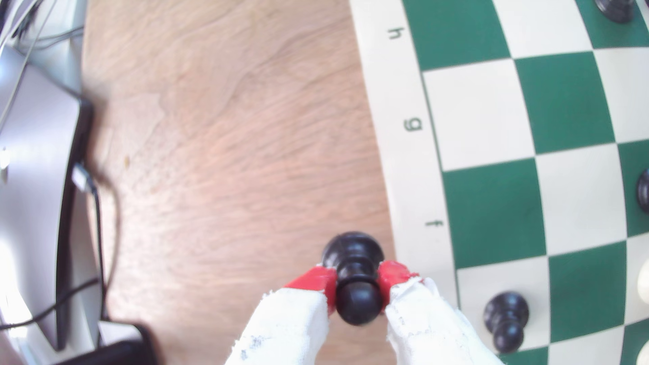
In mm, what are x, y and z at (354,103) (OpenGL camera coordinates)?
(5, 35, -162)

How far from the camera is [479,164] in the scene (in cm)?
14.6

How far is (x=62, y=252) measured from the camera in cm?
23.2

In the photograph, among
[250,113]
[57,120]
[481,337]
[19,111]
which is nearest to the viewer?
[481,337]

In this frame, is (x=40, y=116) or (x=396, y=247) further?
(x=40, y=116)

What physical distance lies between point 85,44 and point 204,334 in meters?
0.22

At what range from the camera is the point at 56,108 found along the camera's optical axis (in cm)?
22.0

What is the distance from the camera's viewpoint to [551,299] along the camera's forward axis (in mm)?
137

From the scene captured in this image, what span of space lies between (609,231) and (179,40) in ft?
0.72

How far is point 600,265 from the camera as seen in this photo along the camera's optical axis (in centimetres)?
13.0

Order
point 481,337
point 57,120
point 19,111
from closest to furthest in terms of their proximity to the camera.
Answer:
point 481,337, point 57,120, point 19,111

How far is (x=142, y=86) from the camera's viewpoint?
0.20m

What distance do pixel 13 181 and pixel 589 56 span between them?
1.406ft

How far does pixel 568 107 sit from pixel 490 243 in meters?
0.06

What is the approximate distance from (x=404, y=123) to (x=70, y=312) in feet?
0.92

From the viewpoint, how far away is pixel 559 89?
0.439ft

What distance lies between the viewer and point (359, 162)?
163 mm

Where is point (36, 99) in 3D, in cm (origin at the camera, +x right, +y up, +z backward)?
(-25.0, 7.5, -24.0)

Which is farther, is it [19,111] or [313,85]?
[19,111]

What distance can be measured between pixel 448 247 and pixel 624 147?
0.08m

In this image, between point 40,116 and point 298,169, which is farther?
point 40,116

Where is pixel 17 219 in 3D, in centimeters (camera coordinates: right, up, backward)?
(-29.6, -2.6, -26.2)

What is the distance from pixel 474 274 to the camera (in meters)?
0.15
